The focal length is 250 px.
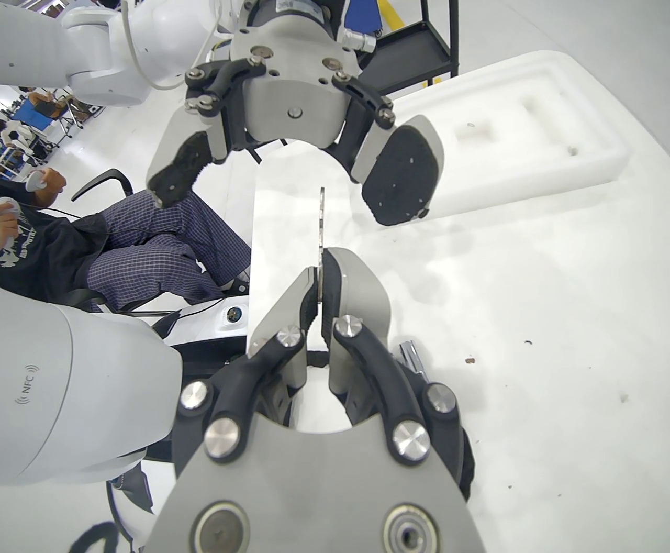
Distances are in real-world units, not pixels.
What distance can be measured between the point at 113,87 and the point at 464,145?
18.32 inches

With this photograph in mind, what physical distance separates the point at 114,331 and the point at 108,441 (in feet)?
0.443

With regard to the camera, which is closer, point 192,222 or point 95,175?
point 192,222

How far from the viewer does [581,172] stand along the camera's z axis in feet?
0.859

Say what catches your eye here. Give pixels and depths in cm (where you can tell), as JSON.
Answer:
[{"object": "thin metal key", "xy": [322, 220]}, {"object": "white foam tray", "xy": [528, 121], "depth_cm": 30.5}]

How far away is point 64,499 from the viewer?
1.048 meters

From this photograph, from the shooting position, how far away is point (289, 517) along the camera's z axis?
0.047 m

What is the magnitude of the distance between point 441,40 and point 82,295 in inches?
51.68

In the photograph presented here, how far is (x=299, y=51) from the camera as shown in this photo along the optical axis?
0.133 metres

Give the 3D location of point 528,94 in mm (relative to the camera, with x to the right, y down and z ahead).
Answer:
(286, -239, 317)

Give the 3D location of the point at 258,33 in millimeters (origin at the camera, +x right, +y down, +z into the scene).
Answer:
(-35, -130, 133)

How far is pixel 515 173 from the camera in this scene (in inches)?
11.05

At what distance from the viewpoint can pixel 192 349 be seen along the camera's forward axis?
0.739 metres

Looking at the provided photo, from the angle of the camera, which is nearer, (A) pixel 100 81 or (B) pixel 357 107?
(B) pixel 357 107

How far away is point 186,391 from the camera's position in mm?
72

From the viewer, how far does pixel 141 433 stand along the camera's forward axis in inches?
13.05

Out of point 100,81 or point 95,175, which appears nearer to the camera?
point 100,81

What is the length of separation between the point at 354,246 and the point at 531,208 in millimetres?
232
